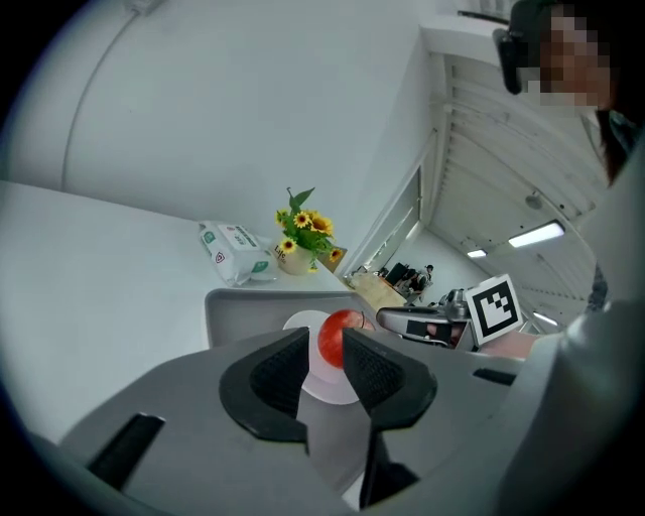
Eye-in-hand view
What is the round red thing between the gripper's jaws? An apple
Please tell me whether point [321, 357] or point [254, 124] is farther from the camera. Point [254, 124] is the more distant one.
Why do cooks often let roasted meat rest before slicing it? Resting helps the meat keep more of its juices when it is cut.
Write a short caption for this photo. A robotic gripper reaches for a piece of fruit on a plate, with a pot of yellow flowers nearby.
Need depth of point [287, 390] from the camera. 2.7 inches or so.
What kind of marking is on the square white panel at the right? A black and white blocky marker pattern
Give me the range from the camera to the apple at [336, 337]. It's about 6.7 inches away.
